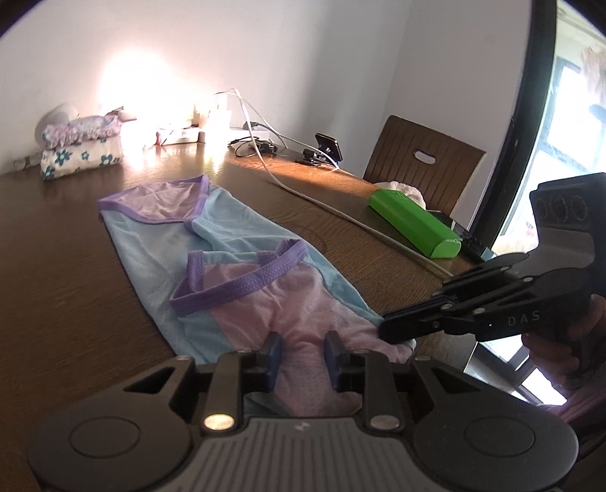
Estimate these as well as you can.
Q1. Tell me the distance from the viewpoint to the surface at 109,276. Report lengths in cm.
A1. Roughly 18.7 centimetres.

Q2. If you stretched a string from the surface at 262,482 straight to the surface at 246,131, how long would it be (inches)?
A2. They're about 31.2 inches apart.

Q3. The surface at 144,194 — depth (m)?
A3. Depth: 0.314 metres.

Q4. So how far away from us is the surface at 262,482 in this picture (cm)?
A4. It's about 4.1 centimetres away.

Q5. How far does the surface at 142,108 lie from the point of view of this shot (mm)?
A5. Somewhere near 537 millimetres.

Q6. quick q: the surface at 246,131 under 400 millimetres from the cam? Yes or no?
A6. No

